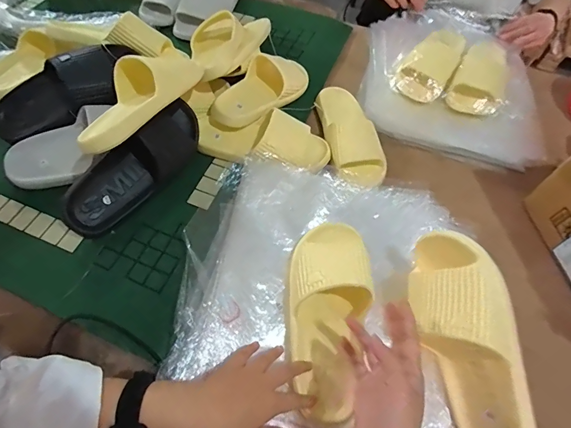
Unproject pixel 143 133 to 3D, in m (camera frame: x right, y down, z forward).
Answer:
(-0.223, -0.127, 0.554)

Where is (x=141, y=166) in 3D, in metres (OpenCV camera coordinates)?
(-0.228, -0.075, 0.559)

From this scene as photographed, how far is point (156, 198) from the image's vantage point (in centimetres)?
56.9

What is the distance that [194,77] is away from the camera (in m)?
0.557

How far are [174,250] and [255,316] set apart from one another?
0.524 feet

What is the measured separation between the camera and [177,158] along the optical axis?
0.593 meters

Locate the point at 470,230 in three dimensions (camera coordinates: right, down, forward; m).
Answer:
(0.294, 0.026, 0.606)

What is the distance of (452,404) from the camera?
46.1 centimetres

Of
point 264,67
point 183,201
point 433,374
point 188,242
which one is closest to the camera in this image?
point 433,374

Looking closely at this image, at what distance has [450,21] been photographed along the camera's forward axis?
84.8cm

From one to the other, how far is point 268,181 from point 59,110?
360 mm

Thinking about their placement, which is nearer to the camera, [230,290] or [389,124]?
[230,290]

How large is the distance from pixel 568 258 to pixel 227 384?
1.771ft

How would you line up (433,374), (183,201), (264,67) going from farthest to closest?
1. (264,67)
2. (183,201)
3. (433,374)

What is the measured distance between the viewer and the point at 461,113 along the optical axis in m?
0.725

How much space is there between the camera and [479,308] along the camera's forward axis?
415mm

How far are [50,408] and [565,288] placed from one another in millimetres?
692

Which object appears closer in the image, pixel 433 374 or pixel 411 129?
pixel 433 374

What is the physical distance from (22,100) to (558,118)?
3.413 feet

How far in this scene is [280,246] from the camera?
1.768 feet

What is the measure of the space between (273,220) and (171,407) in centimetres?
29.0

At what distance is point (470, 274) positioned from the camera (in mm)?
431

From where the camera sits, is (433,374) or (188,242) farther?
(188,242)
